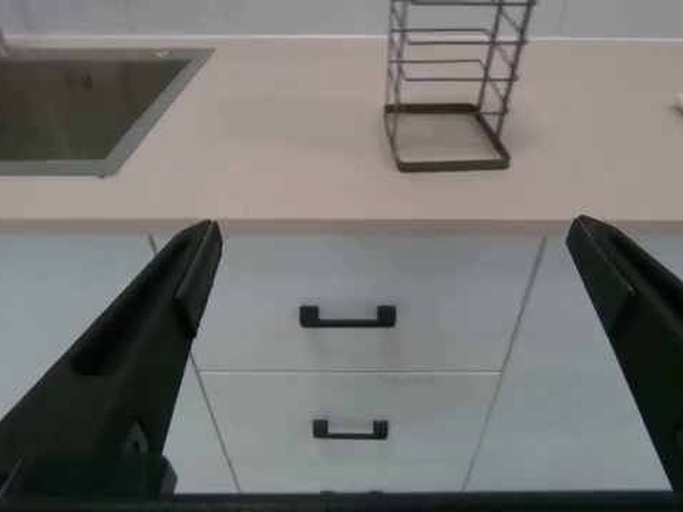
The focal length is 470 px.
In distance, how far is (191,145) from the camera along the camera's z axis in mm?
527

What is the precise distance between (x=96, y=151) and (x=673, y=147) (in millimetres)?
662

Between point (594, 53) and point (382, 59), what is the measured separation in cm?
37.9

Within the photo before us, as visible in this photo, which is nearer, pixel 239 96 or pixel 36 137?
pixel 239 96

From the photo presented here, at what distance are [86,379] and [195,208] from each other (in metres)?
0.363

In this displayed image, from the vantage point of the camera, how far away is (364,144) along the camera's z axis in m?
0.521

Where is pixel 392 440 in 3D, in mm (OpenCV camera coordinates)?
(72, 260, 656)

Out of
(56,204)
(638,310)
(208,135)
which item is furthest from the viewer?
(208,135)

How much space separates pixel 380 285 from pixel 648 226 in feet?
0.812

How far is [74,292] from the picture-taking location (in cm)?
49.0

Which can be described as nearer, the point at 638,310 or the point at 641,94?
the point at 638,310

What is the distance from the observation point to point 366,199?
1.417ft

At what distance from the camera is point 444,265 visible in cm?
45.2

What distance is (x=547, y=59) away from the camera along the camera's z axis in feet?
2.543

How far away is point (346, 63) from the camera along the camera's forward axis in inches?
29.45

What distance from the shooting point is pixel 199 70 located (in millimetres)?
728

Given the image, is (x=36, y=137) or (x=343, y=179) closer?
(x=343, y=179)

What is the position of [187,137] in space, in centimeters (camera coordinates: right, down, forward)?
(-17.3, -13.3, 54.4)

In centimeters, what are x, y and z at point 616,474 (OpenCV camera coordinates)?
(43.5, 34.5, 71.3)

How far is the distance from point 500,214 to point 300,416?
380 millimetres

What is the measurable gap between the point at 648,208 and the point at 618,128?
0.600 feet

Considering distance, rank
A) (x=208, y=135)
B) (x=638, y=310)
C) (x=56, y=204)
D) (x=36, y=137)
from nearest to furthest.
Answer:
(x=638, y=310) → (x=56, y=204) → (x=208, y=135) → (x=36, y=137)

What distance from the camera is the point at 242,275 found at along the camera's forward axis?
46.5 cm
